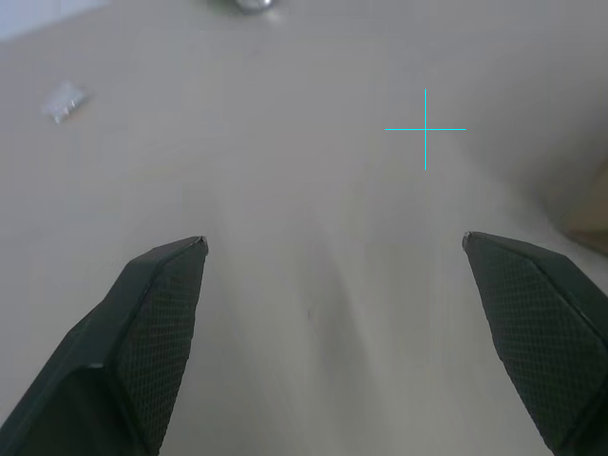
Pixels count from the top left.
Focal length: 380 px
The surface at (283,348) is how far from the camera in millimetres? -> 173 mm.
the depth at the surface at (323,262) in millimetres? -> 198 mm.
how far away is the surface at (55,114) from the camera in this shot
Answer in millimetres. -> 349 mm.
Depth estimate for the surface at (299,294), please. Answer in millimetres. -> 189 mm.
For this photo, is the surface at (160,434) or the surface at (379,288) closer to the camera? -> The surface at (160,434).
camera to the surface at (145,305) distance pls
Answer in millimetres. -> 64 mm.
